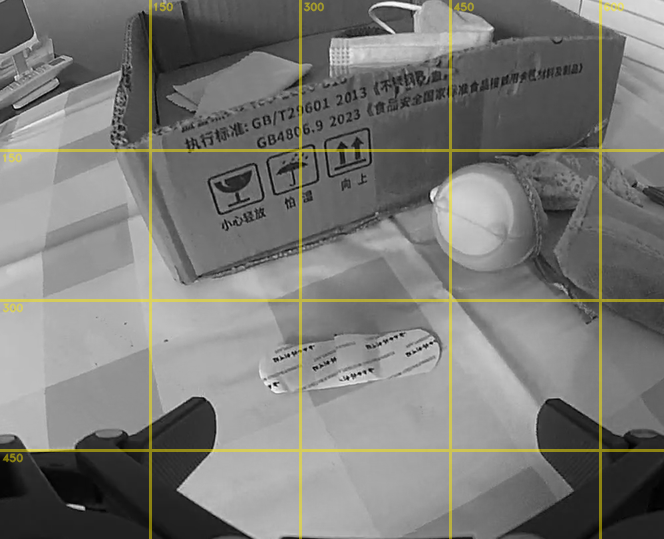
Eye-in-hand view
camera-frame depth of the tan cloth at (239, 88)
307 mm.
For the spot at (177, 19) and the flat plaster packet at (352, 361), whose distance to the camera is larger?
The spot at (177, 19).
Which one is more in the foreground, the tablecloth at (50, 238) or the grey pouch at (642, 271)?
The grey pouch.
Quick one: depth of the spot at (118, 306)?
219 mm.
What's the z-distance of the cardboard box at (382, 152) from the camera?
208 mm.
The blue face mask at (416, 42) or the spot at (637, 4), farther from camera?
The spot at (637, 4).
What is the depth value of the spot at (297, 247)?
227 mm.
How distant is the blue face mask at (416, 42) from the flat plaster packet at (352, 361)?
164 mm.
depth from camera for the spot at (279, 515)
148 mm.
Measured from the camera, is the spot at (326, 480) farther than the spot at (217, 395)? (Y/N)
N.
